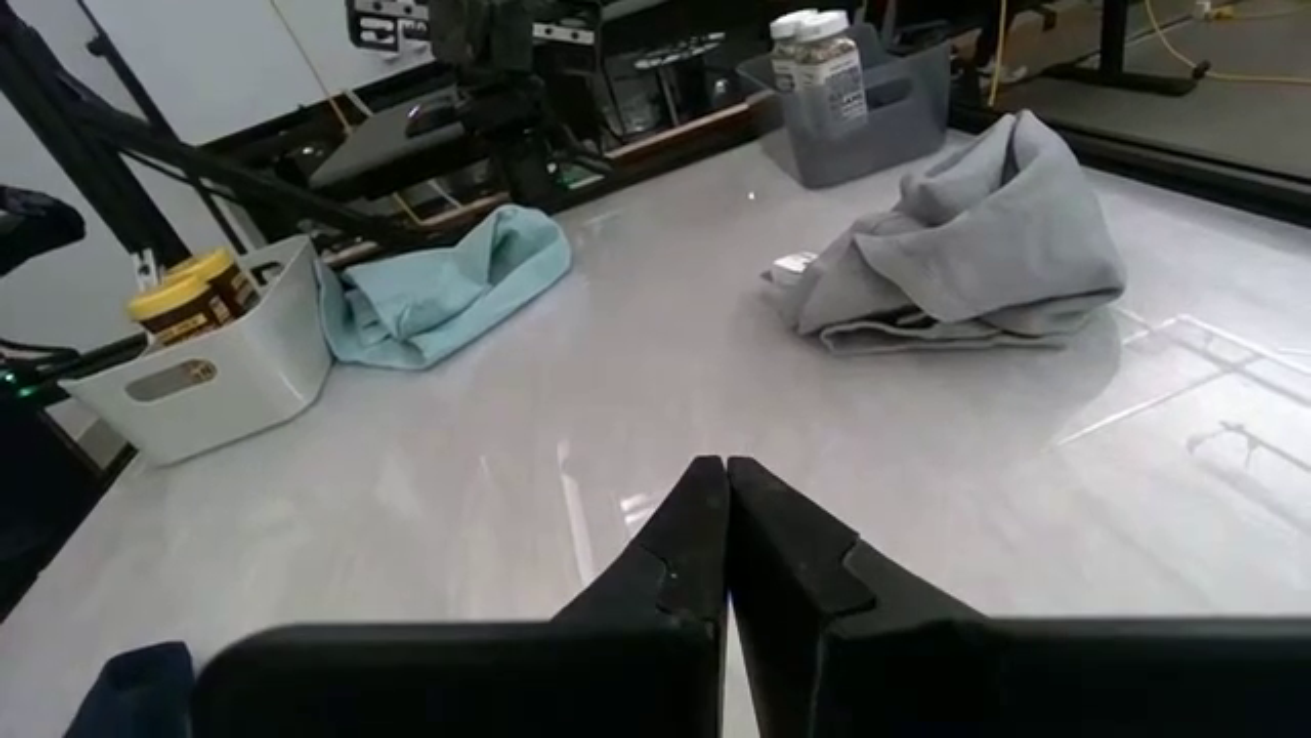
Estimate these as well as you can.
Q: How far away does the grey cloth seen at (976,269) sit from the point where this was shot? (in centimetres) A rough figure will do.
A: approx. 29cm
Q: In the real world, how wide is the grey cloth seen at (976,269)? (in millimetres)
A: approx. 96mm
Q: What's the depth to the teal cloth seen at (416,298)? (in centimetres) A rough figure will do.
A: approx. 51cm
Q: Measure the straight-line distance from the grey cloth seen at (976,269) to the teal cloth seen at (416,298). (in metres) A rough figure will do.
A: approx. 0.40m
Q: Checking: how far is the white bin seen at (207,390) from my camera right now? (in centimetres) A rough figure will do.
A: approx. 45cm
